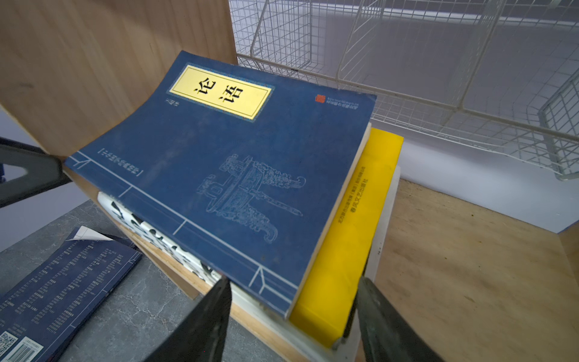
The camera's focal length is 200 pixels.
Trimming the image upward from its lower edge, which of the yellow book near 320,313 or the navy book near 228,162 is the last to be trimmed off? Answer: The navy book
In Hebrew reading order, which of the yellow book near 320,313 or the navy book near 228,162 would be read last? Answer: The navy book
If a card slides sideways across the lens and the yellow book near 320,313 is still visible after the navy book near 228,162 is hidden, which side did the card come from, left or right? Answer: Left
